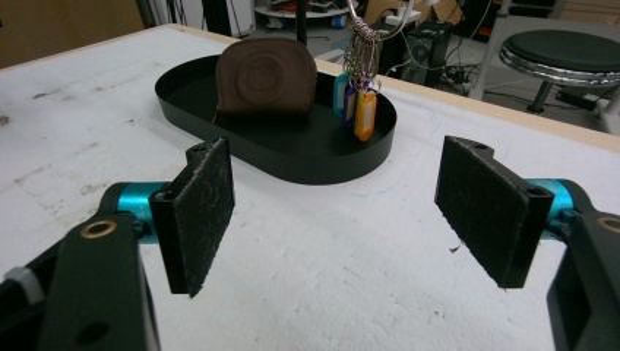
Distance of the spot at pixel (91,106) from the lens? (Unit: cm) 39.6 centimetres
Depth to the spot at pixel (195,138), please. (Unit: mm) 337 millimetres
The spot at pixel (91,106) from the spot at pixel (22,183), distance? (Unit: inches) 5.8 inches
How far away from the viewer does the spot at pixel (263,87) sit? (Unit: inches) 13.3 inches
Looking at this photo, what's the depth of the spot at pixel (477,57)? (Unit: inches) 84.3 inches
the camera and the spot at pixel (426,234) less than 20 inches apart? Yes
